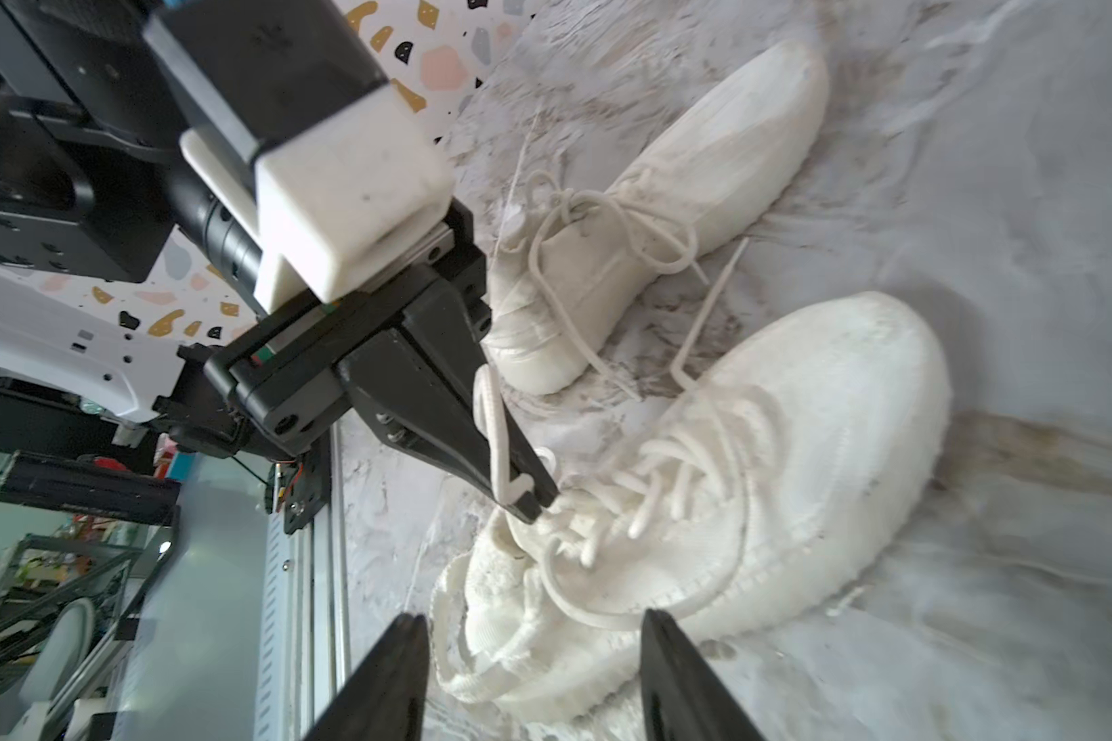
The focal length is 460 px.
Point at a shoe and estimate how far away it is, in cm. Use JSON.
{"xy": [739, 511], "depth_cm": 17.1}
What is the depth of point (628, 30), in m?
0.41
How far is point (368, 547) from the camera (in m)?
0.38
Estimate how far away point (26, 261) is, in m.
0.19
